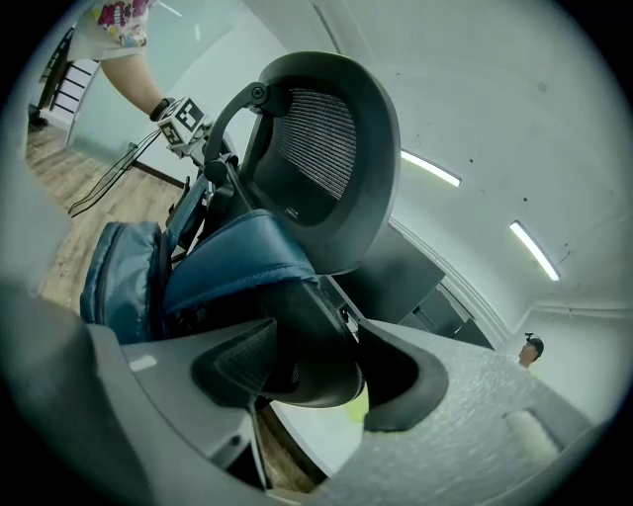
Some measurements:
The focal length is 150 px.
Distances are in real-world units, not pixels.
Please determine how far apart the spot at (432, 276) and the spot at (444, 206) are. roughly 3.26 metres
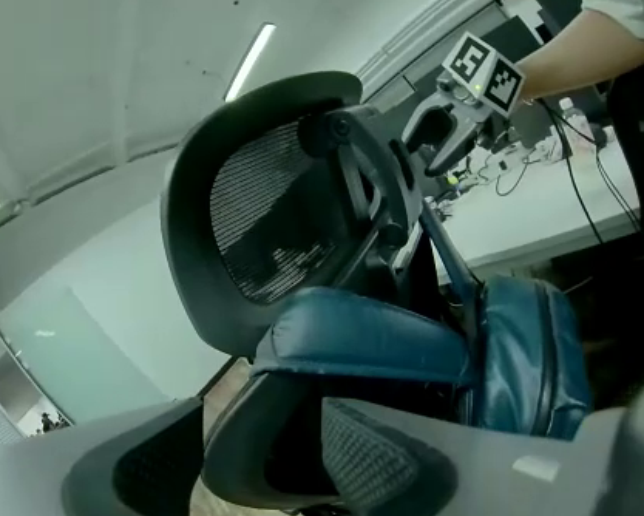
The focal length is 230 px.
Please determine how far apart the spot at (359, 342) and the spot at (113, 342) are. roughly 2.88 metres
